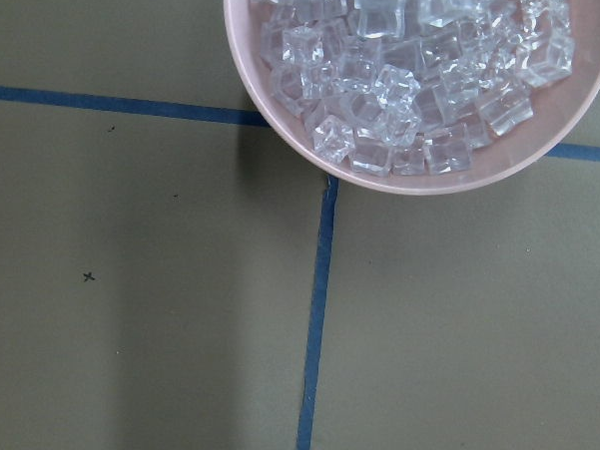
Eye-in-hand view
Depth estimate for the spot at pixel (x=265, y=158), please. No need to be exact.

approx. 33 cm

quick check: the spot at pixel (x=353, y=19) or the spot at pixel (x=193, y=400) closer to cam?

the spot at pixel (x=353, y=19)

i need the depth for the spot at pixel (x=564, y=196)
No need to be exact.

approx. 34 cm

